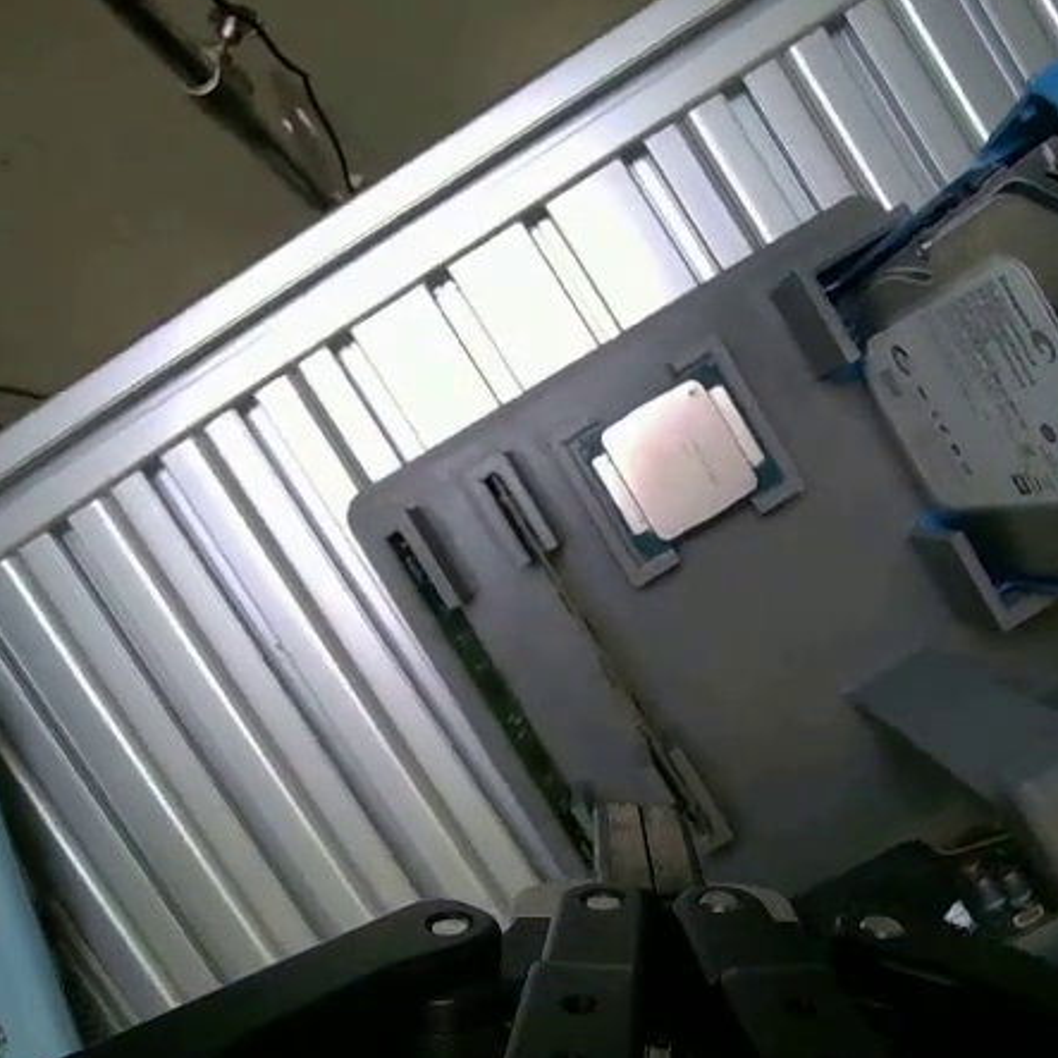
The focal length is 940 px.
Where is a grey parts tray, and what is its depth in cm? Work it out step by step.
Location: (581, 631)
Opposite edges: (495, 758), (921, 501)
Size in the image = √((921 − 495)² + (758 − 501)²) = 498 px
Actual size ≈ 16.9 cm
Distance = focal length × actual size / size in the image = 940 × 16.9 / 498 = 31.9 cm
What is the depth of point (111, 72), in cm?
118.9
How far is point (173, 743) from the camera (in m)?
0.336
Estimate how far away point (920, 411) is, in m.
0.276
